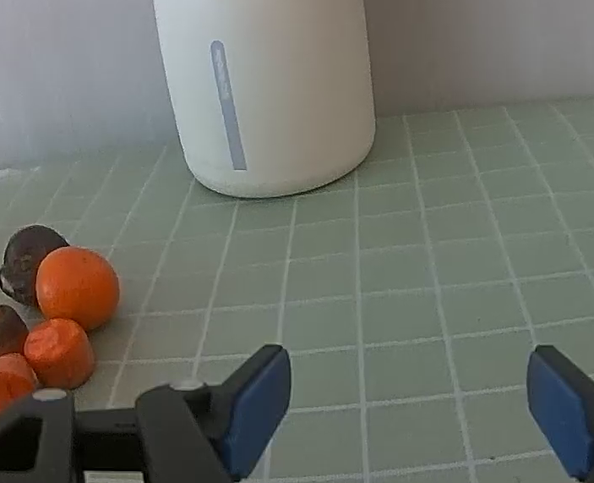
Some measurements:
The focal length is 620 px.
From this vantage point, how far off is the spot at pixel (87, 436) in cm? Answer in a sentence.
I'd estimate 8.9 centimeters.
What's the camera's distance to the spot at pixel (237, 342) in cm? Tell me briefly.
Depth: 29.4 centimeters.
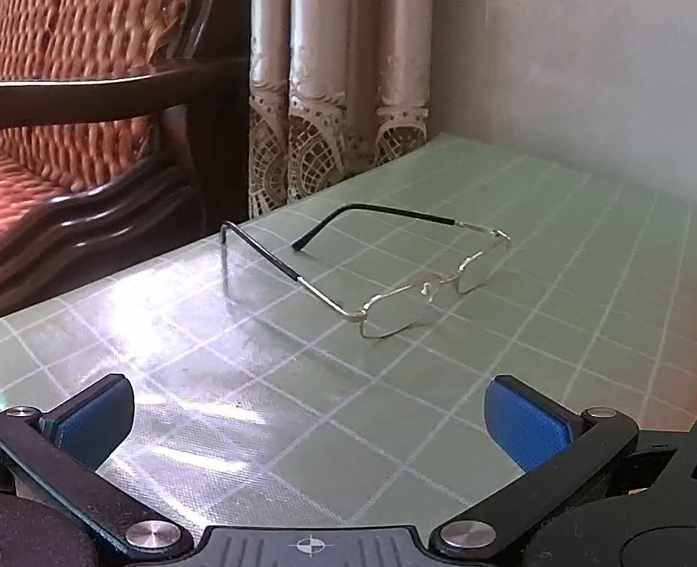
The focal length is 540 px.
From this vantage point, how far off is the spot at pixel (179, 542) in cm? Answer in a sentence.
I'd estimate 6.1 centimeters.
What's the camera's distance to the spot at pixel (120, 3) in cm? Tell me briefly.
Depth: 72.7 centimeters.
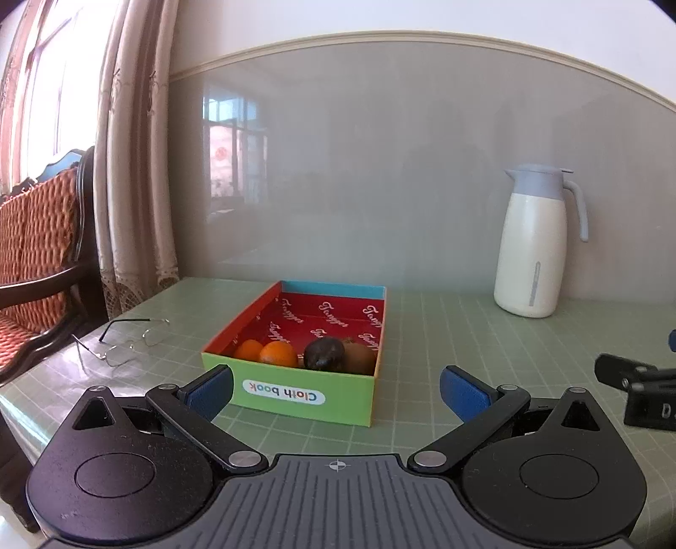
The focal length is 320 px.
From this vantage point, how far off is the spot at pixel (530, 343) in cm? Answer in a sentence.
I'd estimate 41.7 centimeters.
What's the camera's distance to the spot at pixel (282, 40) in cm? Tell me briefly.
Depth: 56.2 centimeters.
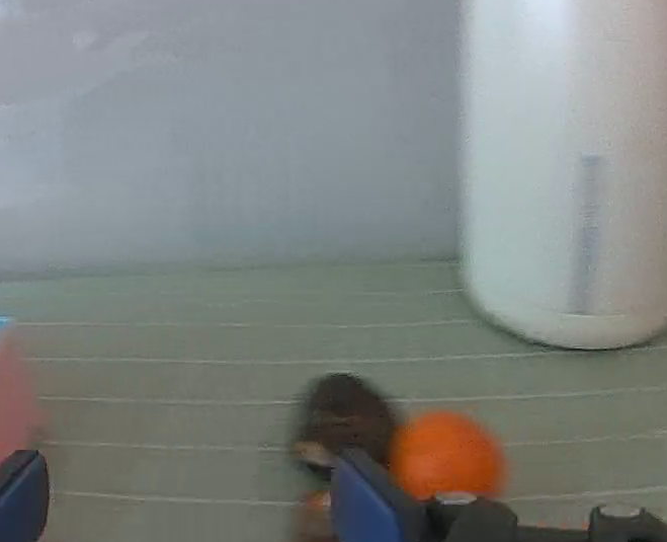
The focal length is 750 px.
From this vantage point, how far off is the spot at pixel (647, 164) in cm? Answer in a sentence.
I'd estimate 33.5 centimeters.
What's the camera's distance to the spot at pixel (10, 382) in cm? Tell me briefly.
Depth: 31.9 centimeters.
